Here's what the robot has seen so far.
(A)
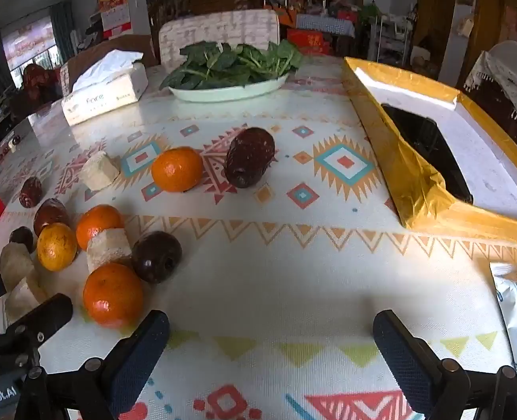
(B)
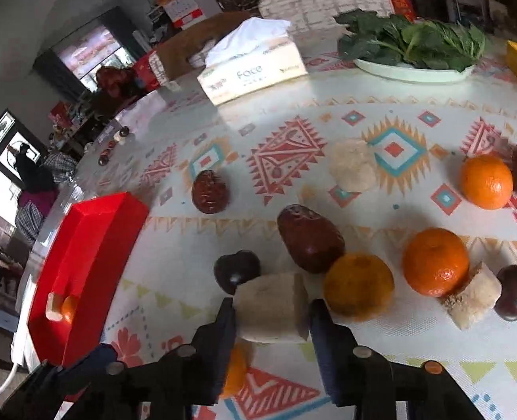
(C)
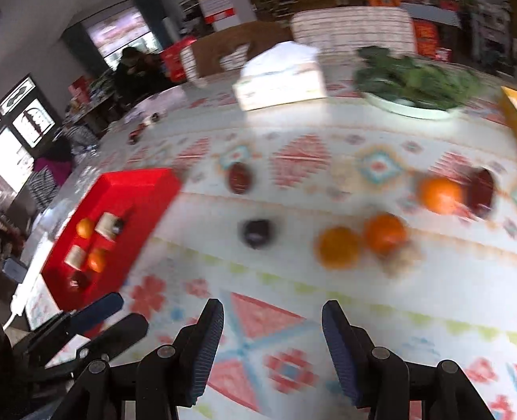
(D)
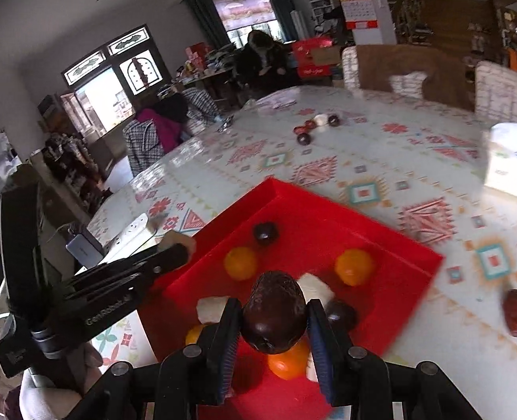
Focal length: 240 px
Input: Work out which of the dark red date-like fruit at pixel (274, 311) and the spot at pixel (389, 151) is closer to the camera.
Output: dark red date-like fruit at pixel (274, 311)
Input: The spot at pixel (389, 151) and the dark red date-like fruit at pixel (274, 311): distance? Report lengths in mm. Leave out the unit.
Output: 351
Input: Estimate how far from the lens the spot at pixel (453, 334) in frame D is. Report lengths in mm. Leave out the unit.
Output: 133
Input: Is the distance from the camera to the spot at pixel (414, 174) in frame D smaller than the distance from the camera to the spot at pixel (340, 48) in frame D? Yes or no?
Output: Yes.
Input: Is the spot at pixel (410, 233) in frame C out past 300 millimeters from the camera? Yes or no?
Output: No.
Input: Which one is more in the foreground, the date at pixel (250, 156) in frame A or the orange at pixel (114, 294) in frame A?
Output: orange
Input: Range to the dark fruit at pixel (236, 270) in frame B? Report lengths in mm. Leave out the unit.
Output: 134
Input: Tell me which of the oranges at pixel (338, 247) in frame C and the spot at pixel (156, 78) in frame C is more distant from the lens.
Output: spot at pixel (156, 78) in frame C
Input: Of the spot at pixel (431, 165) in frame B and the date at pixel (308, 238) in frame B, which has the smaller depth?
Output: date at pixel (308, 238) in frame B
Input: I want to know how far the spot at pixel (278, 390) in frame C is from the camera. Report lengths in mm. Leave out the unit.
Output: 134
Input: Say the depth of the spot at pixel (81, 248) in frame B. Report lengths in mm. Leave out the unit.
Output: 301
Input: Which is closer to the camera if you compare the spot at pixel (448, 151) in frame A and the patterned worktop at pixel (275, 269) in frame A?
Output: patterned worktop at pixel (275, 269) in frame A
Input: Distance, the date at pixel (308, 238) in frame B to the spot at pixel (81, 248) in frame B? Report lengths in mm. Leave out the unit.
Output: 352
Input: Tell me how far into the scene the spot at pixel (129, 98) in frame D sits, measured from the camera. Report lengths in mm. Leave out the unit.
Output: 4289
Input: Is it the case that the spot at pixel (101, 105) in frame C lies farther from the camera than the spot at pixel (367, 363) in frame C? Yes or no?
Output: Yes.
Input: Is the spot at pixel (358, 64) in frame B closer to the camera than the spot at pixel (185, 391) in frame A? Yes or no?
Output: No.
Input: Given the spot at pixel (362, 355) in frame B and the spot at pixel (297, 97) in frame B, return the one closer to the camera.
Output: spot at pixel (362, 355) in frame B
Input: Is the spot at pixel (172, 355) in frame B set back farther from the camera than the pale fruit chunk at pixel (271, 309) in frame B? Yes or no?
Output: No.
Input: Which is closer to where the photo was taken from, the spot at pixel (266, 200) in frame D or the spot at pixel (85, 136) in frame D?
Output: spot at pixel (266, 200) in frame D
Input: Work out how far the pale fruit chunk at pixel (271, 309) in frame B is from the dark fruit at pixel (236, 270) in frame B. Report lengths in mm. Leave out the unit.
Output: 38
